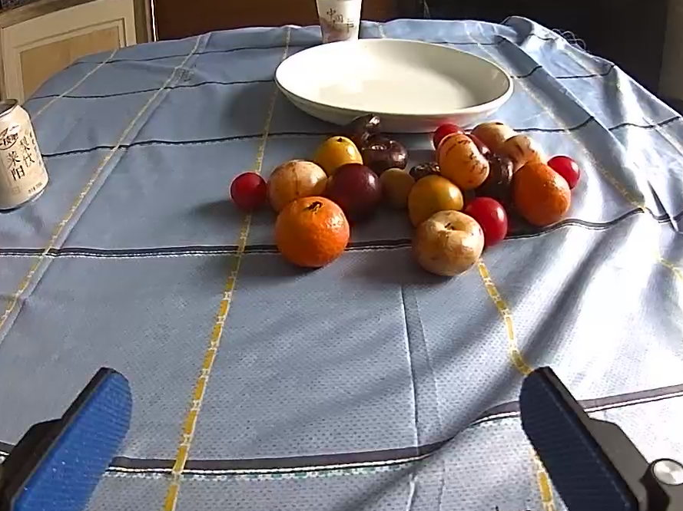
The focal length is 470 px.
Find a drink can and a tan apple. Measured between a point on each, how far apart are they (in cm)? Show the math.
Drink can: pixel (4, 150), depth ≈ 33.6 cm
Tan apple: pixel (448, 243), depth ≈ 26.9 cm
Difference across the image ≈ 35.7 cm
Depth difference = 33.6 - 26.9 = 6.7 cm
Total distance = √(difference across the image² + depth difference²) = √(35.7² + 6.7²) = 36.3 cm
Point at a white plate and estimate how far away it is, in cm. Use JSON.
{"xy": [418, 84], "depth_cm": 53.2}
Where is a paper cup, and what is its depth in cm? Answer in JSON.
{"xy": [337, 8], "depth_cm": 62.9}
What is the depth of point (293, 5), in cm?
137.2
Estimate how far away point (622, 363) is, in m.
0.209
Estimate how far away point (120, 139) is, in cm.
45.9
